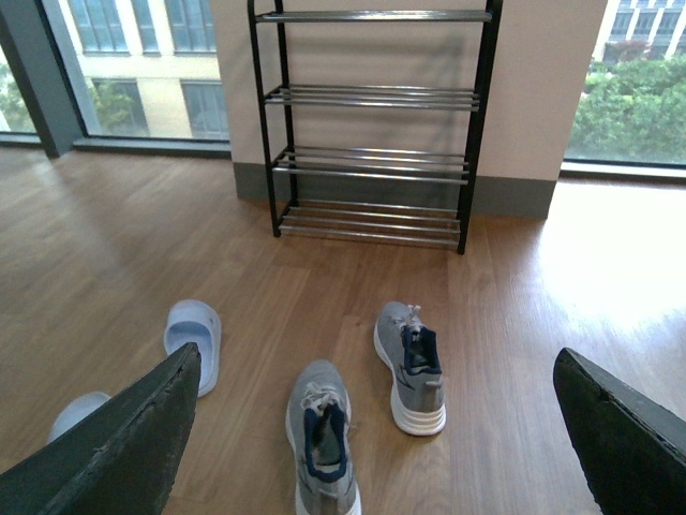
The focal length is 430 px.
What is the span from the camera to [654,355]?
79.3cm

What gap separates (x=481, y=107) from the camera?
3.163 ft

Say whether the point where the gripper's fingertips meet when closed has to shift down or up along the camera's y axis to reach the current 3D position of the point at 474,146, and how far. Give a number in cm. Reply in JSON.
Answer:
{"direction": "up", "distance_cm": 29.9}

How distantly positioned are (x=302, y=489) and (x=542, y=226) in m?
1.015

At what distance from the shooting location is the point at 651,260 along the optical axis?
106.8 centimetres

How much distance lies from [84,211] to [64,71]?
0.837 m

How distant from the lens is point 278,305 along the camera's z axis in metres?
0.926

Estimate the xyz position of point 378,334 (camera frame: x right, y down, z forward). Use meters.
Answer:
(0.064, 0.128, 0.764)

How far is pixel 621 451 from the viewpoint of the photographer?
0.256ft

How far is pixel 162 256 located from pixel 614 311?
1.068 meters

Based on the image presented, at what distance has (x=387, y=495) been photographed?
23.39 inches

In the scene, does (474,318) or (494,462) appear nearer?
(494,462)

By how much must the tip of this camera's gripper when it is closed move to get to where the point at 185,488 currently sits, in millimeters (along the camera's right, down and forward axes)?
(-233, 301, 505)

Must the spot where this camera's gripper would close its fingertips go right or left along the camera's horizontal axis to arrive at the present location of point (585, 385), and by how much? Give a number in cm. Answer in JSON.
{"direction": "right", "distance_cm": 4.2}

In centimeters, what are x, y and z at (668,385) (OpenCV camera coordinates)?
(56.4, 21.3, 73.4)

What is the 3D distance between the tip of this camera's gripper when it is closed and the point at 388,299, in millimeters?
845

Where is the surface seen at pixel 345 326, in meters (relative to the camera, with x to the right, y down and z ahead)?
(0.005, 0.130, 0.867)

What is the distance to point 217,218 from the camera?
1.275m

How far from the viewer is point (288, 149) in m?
1.302

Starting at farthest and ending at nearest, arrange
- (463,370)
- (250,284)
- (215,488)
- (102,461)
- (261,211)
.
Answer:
(261,211) > (250,284) > (463,370) > (215,488) > (102,461)

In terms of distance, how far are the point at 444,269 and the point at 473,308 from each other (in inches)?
6.08

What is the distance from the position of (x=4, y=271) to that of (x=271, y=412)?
2.733ft

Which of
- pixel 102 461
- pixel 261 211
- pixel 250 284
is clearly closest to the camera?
pixel 102 461

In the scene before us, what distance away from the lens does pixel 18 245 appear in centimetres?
115.8

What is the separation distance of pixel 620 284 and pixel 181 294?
3.298 feet

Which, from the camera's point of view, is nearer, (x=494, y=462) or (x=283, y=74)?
(x=494, y=462)

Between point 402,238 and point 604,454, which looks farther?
point 402,238
